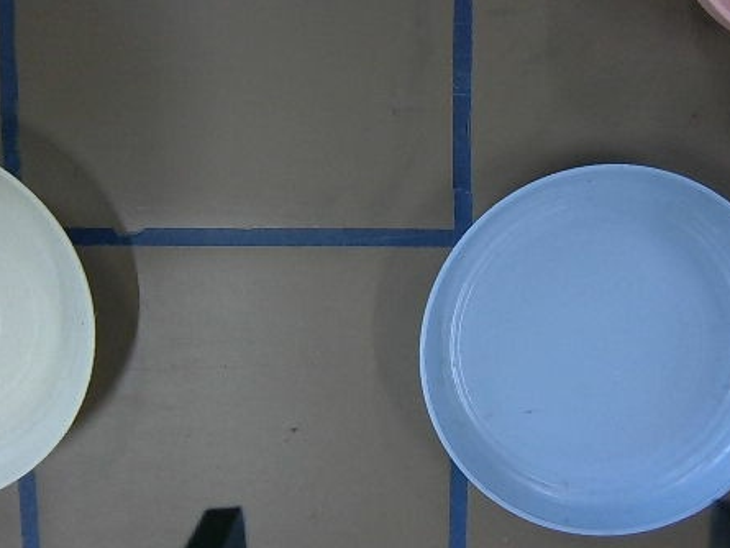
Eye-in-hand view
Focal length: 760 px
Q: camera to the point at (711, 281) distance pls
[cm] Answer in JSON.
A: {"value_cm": 40.2}
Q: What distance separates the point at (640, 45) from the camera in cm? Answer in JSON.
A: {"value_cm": 39.2}
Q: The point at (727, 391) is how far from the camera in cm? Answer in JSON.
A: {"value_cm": 41.1}
